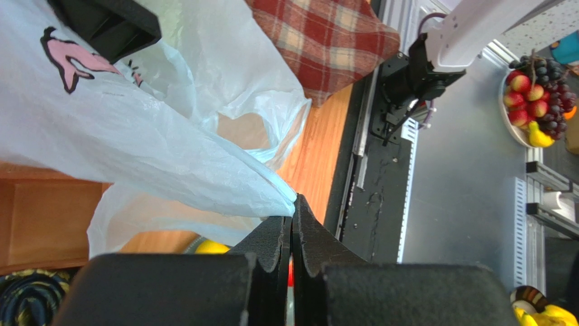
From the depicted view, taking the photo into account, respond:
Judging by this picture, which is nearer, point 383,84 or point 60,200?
point 60,200

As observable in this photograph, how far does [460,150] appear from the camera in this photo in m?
0.632

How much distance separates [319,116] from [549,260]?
70.4 cm

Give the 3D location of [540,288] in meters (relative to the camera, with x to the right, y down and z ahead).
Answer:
(0.570, 0.283, 0.670)

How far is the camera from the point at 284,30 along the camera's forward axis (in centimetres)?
45.8

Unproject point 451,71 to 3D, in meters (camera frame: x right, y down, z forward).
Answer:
(0.227, -0.135, 0.420)

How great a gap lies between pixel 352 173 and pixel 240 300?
48.4 centimetres

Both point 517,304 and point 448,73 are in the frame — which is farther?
point 517,304

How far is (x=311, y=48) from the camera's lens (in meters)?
0.474

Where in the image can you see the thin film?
(135, 136)

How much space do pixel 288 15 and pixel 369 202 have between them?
0.334 meters

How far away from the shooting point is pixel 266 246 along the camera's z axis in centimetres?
8.4

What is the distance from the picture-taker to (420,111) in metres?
0.585

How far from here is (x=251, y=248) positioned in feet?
0.269

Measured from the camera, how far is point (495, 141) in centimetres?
69.5

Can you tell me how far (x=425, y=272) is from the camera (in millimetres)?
32

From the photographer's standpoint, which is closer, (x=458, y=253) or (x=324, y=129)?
(x=324, y=129)

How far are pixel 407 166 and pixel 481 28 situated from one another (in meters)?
0.268
